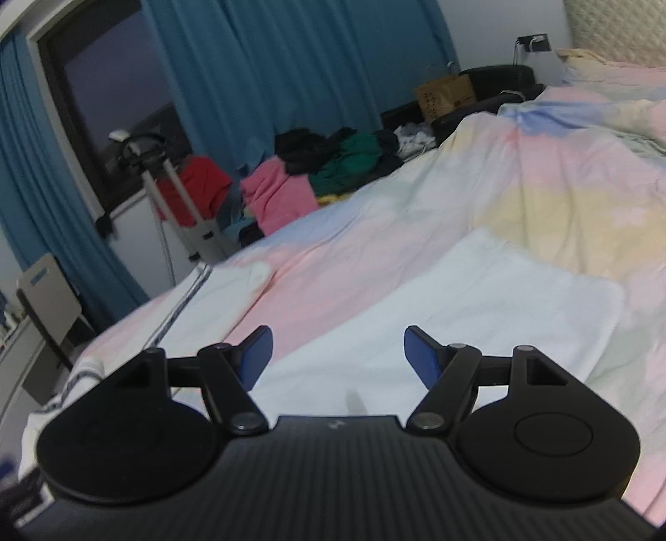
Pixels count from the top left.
Hey, which is nearer the camera, the surface at (x=372, y=393) or the surface at (x=107, y=172)? Use a full sentence. Of the surface at (x=372, y=393) and the surface at (x=107, y=172), the camera is closer to the surface at (x=372, y=393).
Estimate the distance from the camera to the surface at (x=85, y=257). Round it. Use a full sentence. The camera sees the surface at (x=85, y=257) at a depth of 1.5 m.
Does the surface at (x=339, y=269) appear closer to the camera than the surface at (x=142, y=226) in this picture? Reply YES or NO. YES
Estimate the camera's range to the surface at (x=153, y=228). Round it. Use a full sentence. The picture puts the surface at (x=153, y=228) at a depth of 1.6 m.
Give me the range from the camera to the surface at (x=276, y=163). Round it. Tell me briefly. The surface at (x=276, y=163) sits 1.4 m from the camera.
What is the distance between the surface at (x=339, y=269) and the surface at (x=142, y=226), measured point to point? Round it. Use a full sentence. The real-world distance between the surface at (x=339, y=269) and the surface at (x=142, y=226) is approximately 1.7 m.
